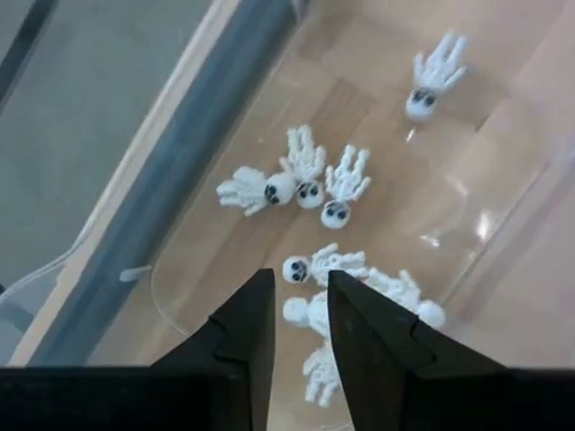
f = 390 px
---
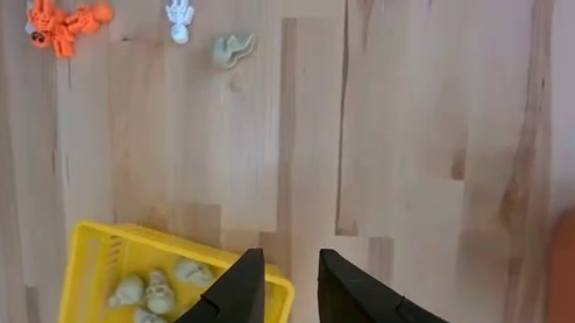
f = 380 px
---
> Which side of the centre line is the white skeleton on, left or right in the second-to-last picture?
right
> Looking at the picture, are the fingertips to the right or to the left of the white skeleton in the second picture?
right
